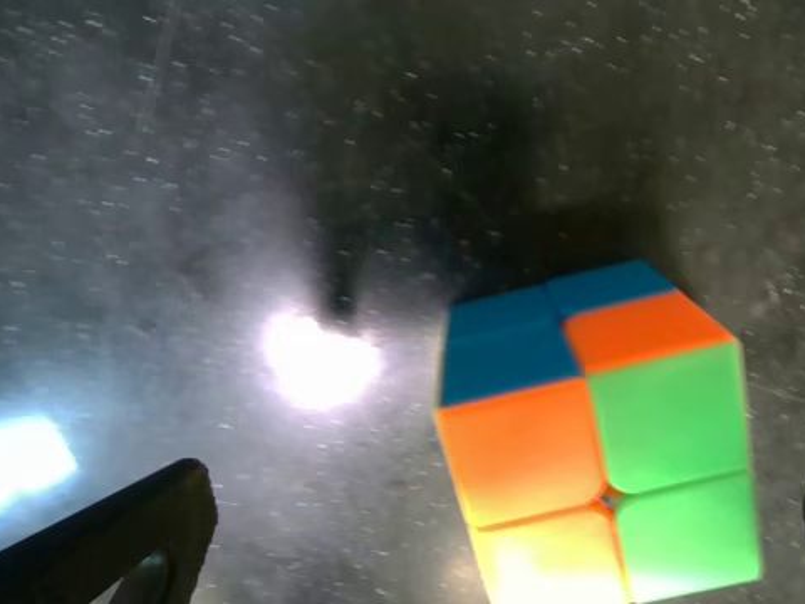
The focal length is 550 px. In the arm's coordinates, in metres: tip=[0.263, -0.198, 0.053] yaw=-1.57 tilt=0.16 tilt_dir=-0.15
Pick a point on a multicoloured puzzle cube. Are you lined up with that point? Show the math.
Multicoloured puzzle cube: pixel (594, 438)
Going straight down, the gripper lands at: (477, 502)
Gap right in the picture ≈ 0.019 m
Gap up in the picture ≈ 0.015 m
Picture right, in the arm's axes = (cos(yaw), sin(yaw)) = (cos(-1.57), sin(-1.57)) = (0.001, -1.000)
Picture up, in the arm's axes = (-sin(yaw), cos(yaw)) = (1.000, 0.001)
Move = gap right × picture right + gap up × picture up = 0.019 × (0.001, -1.000) + 0.015 × (1.000, 0.001) = (0.015, -0.019) m
Goal = tip + move = (0.263, -0.198) + (0.015, -0.019) = (0.278, -0.217) m
Distance to move = √(0.015² + (-0.019)²) = 0.024 m
Lined up (within 0.02 m)? 0.024 ≥ 0.02, so no
